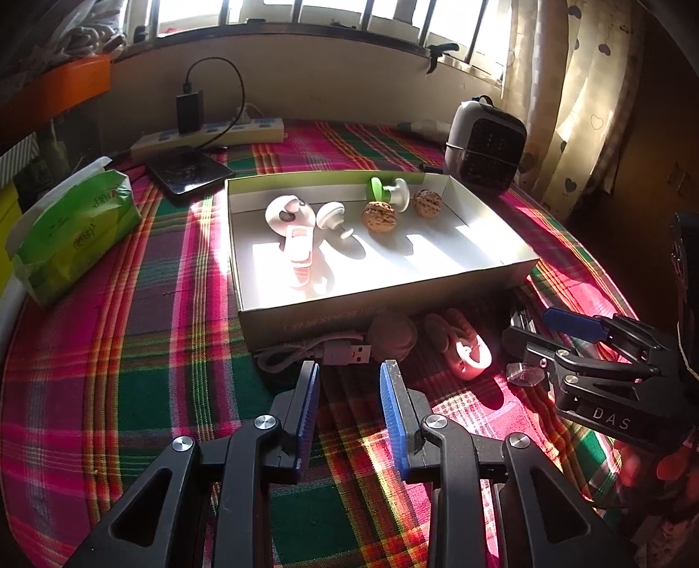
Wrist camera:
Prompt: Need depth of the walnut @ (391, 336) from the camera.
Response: About 15.0 centimeters

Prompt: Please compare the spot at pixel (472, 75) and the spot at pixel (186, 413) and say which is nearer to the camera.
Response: The spot at pixel (186, 413)

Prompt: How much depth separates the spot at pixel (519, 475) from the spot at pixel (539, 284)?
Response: About 19.3 centimeters

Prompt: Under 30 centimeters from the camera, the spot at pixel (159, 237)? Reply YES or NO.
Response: YES

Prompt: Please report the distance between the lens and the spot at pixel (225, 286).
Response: About 17.5 centimeters

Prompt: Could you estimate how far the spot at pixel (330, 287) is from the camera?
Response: About 18.6 centimeters

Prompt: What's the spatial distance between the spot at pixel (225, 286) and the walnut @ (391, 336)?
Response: About 11.4 centimeters

